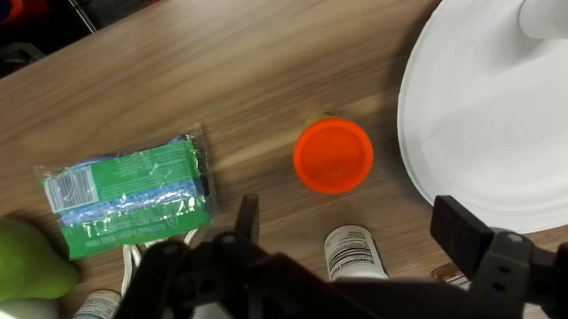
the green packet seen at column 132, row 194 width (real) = 7 cm
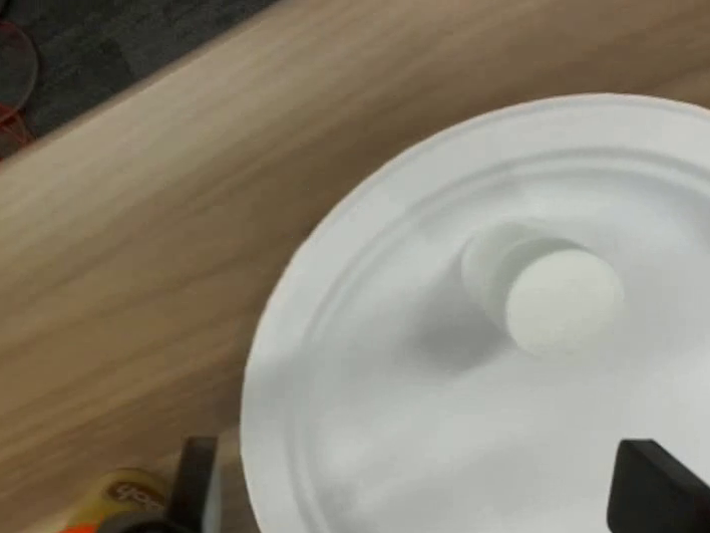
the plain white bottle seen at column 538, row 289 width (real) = 3 cm
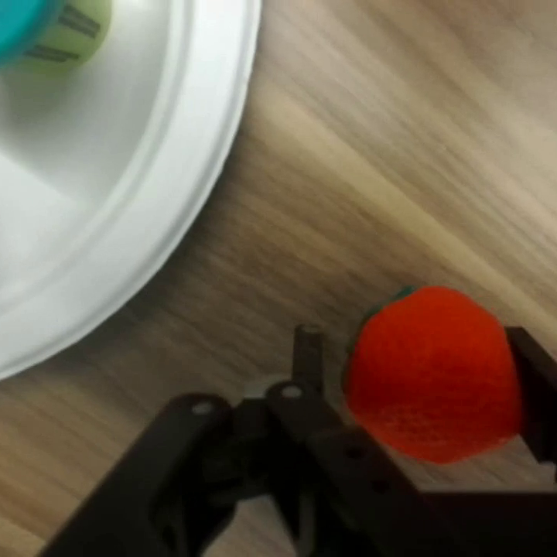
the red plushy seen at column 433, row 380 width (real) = 4 cm
